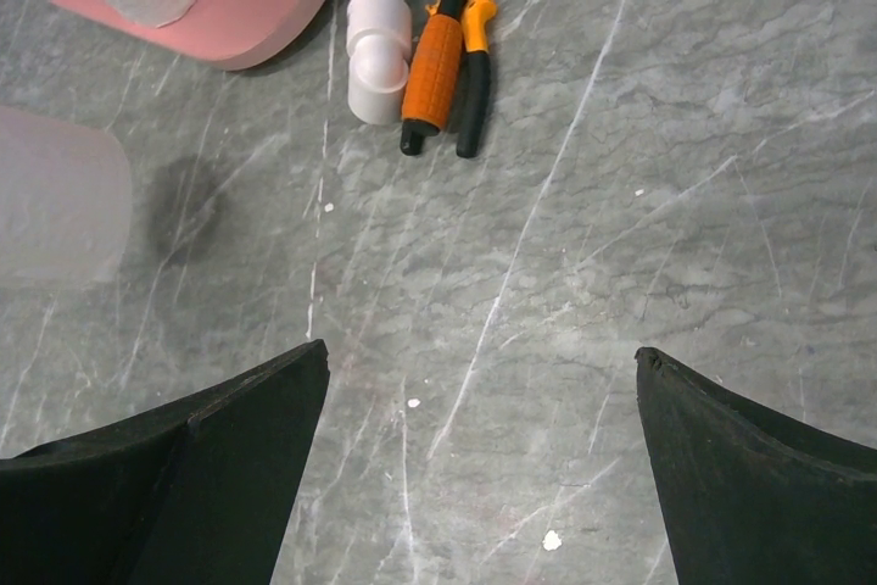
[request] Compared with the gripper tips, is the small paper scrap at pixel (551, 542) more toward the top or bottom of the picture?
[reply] bottom
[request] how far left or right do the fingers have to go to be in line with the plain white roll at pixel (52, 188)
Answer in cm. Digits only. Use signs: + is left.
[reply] 24.8
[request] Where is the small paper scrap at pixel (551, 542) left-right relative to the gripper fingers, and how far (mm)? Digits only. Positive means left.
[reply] -33
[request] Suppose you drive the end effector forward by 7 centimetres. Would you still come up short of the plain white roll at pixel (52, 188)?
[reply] yes
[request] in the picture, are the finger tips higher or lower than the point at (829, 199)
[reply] lower
